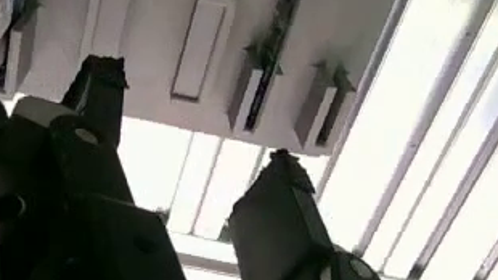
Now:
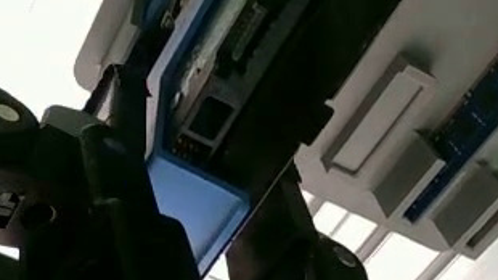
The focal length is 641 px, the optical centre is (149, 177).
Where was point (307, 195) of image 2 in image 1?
[177, 130]
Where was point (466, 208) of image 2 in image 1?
[310, 109]
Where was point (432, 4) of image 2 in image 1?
out of view
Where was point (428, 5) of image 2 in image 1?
out of view
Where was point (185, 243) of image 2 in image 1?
on the gripper
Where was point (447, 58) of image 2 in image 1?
out of view
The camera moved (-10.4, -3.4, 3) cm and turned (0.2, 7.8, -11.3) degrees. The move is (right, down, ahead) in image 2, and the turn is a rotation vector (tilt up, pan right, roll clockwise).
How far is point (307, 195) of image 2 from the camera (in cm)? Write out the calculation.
Match in image 1: (177, 130)
Lens distortion: small
With the camera's turn undone = (177, 130) rotated by (-0.2, -7.8, 11.3) degrees = (99, 130)
Shift in x = 99 − 307 = -208 px
Pixels from centre = 99 − 149 = -50 px
Depth = (focal length × move right − pixels from centre × move ahead) / shift = (641 × (-10.4) − (-50) × 3) / (-208) = (-6666.4 − (-150)) / (-208) = -6516.4 / (-208) = 31.3 cm
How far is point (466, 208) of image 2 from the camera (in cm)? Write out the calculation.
Match in image 1: (310, 109)
Lens distortion: small
With the camera's turn undone = (310, 109) rotated by (-0.2, -7.8, 11.3) degrees = (230, 137)
Shift in x = 230 − 466 = -236 px
Pixels from centre = 230 − 149 = 81 px
Depth = (focal length × move right − pixels from centre × move ahead) / shift = (641 × (-10.4) − 81 × 3) / (-236) = (-6666.4 − 243) / (-236) = -6909.4 / (-236) = 29.3 cm
